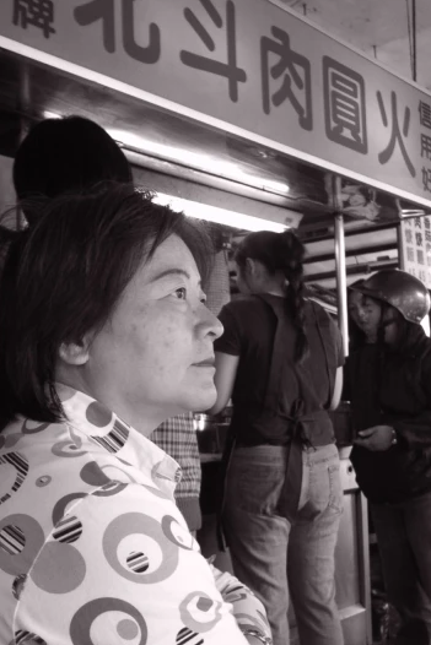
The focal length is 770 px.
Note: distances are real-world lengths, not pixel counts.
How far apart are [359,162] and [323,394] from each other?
4.83 feet

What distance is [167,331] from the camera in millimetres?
1004

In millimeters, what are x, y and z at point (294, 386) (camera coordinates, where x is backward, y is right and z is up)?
(-2774, 283, -233)

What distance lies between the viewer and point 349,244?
39.3 feet

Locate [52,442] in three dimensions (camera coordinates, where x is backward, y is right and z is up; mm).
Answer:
(-858, -182, -133)

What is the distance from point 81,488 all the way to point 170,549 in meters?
0.11

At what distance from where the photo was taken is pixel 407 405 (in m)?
3.29

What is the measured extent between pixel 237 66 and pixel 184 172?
73cm

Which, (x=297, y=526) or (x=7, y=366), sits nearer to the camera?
(x=7, y=366)

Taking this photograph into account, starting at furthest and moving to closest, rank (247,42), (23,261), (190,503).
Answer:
(247,42), (190,503), (23,261)

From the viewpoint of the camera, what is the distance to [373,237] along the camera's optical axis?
11468 millimetres

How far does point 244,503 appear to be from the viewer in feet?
8.93

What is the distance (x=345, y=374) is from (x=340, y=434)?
29 cm

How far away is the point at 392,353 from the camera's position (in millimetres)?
3363

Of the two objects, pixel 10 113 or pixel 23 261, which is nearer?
pixel 23 261

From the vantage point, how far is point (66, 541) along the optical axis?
0.75 m

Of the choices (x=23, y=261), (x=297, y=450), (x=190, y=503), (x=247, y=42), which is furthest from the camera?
(x=247, y=42)

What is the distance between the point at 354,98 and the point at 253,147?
0.81 metres

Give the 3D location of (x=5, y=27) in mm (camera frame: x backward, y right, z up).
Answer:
(-2367, -624, 876)

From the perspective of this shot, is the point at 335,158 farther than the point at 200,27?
Yes

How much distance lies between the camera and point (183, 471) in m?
2.12

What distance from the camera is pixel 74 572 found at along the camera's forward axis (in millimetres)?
732

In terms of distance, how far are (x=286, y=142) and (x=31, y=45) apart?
4.31 ft
